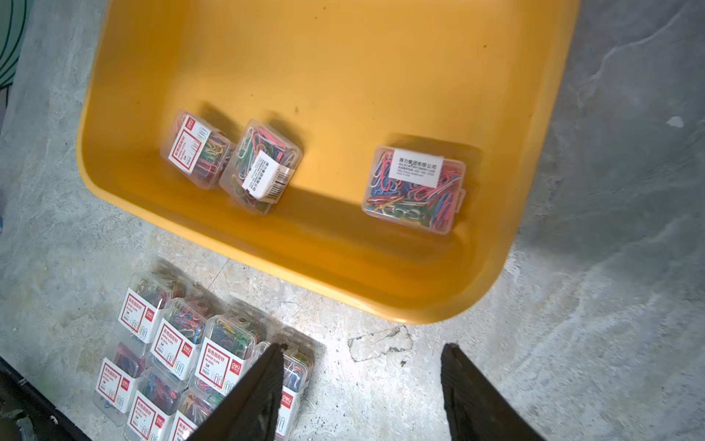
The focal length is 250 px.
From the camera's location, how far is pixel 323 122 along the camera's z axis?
23.0 centimetres

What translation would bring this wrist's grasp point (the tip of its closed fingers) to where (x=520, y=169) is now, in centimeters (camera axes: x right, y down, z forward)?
(8.0, -7.3, 2.8)

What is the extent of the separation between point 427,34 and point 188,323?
32.7cm

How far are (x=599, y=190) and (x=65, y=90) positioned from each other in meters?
0.598

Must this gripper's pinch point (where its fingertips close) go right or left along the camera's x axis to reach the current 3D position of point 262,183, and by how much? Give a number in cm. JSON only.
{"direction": "left", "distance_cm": 8.4}

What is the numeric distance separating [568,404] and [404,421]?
118mm

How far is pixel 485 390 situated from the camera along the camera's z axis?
7.1cm

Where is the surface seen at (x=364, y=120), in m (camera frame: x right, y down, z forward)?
(0.005, -0.080, 0.220)

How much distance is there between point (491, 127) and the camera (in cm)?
19.1

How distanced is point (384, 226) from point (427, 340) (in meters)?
0.092

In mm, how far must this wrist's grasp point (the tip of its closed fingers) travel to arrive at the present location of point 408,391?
140

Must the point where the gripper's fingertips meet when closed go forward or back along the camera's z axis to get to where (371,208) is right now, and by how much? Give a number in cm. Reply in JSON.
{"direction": "forward", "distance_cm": 9.9}

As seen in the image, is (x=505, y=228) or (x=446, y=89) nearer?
(x=505, y=228)

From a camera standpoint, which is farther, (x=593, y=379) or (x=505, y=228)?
(x=593, y=379)

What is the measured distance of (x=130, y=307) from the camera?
0.832ft

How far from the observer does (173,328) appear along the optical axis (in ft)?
0.784

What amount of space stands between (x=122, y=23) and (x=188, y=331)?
27.8cm

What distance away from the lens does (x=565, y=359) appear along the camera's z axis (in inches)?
6.86

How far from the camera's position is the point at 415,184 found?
18.5 centimetres

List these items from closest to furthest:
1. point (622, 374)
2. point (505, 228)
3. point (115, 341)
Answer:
1. point (505, 228)
2. point (622, 374)
3. point (115, 341)

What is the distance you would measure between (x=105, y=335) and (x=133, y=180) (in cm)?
18.9

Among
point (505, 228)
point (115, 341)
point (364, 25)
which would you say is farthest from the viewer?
point (115, 341)

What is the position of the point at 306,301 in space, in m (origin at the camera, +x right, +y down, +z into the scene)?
(-0.048, 0.072, 0.229)

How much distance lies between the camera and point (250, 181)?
21.8cm

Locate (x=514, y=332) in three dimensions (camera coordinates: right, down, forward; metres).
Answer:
(0.116, 0.079, 0.183)

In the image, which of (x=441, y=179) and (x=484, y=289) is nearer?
(x=484, y=289)

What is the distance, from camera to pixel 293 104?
0.785 ft
